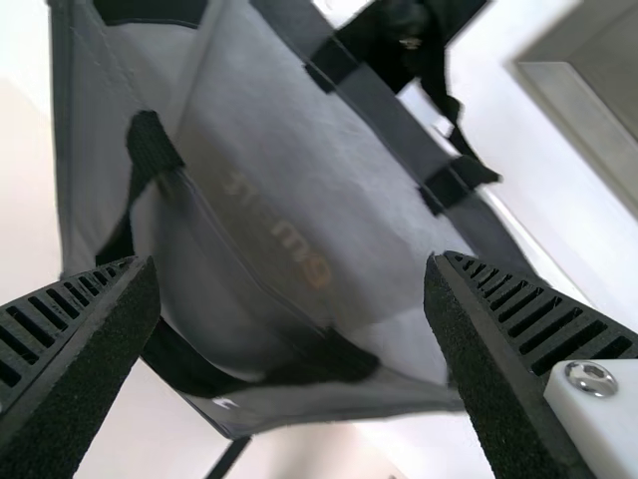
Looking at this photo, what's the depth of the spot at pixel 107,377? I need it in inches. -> 3.3
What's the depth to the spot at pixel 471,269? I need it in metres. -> 0.102
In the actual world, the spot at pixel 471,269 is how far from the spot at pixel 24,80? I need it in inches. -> 25.0
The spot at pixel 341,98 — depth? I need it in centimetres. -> 27.9
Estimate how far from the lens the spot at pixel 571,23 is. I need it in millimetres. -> 314
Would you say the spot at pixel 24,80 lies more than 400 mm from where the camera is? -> Yes
